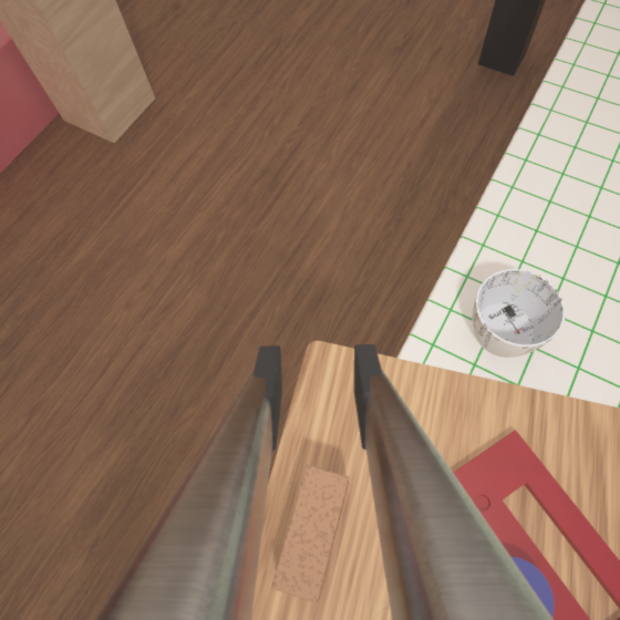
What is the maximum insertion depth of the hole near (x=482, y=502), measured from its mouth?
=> Approximately 3 mm
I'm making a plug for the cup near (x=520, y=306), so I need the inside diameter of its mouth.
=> Approximately 68 mm
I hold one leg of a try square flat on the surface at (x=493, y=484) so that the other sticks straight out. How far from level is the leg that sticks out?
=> Approximately 90 deg
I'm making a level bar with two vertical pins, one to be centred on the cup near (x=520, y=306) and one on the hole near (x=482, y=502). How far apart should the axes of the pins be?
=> Approximately 155 mm
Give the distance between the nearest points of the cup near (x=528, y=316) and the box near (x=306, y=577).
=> Approximately 163 mm
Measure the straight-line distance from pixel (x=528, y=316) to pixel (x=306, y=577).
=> Approximately 296 mm
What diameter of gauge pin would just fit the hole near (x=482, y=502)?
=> Approximately 12 mm
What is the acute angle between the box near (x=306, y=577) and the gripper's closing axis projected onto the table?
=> Approximately 73 deg
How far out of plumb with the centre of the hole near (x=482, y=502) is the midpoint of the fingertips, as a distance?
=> Approximately 117 mm
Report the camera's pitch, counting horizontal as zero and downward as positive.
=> Approximately 65 deg
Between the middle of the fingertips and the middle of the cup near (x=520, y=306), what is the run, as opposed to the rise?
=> Approximately 213 mm
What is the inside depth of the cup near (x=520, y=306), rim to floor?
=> Approximately 47 mm
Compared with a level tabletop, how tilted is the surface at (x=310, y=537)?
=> Approximately 0 deg
